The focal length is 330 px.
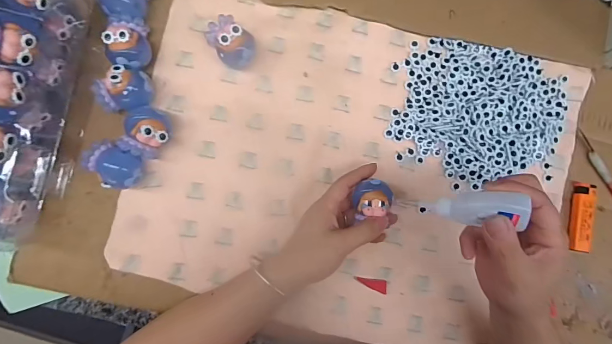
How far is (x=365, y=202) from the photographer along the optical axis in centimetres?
32.1

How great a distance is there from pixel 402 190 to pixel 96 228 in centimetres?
33.0

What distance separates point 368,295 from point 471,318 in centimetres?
11.7

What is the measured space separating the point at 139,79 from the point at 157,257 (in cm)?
18.2

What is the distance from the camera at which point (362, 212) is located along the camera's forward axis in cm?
31.8

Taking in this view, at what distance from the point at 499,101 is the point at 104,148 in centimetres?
42.3

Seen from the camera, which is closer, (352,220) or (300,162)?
(352,220)

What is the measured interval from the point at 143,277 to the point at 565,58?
0.536 metres

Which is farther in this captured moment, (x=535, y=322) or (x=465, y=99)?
(x=465, y=99)

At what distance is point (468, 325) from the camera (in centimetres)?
35.5

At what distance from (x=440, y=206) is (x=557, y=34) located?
0.303 m

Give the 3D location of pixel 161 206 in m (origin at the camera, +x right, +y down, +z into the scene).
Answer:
(-0.152, 0.037, 0.361)

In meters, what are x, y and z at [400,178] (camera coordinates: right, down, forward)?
(0.109, 0.008, 0.377)

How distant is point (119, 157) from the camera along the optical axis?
13.29 inches

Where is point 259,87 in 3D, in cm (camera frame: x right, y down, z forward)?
(-5.1, -9.4, 38.1)

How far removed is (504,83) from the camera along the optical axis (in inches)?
14.73

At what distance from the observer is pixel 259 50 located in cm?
38.2

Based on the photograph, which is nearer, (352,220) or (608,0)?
(352,220)

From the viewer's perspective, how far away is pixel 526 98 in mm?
377

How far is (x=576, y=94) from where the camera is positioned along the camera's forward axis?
0.386m

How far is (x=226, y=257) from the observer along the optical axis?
1.180ft
